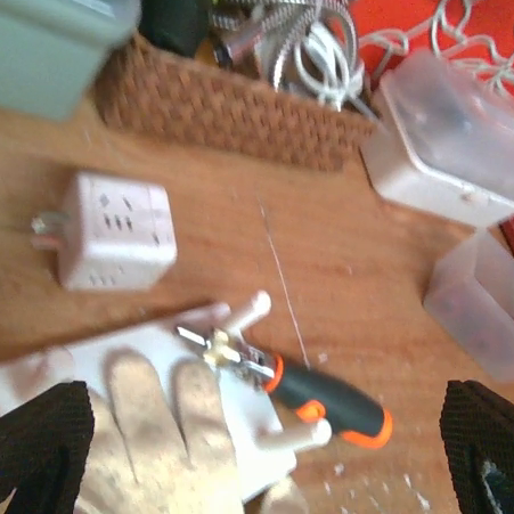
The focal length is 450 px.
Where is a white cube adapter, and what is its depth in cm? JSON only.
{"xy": [112, 229], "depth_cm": 25.3}
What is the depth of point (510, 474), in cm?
6.8
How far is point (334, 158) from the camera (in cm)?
47.0
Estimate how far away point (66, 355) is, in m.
0.25
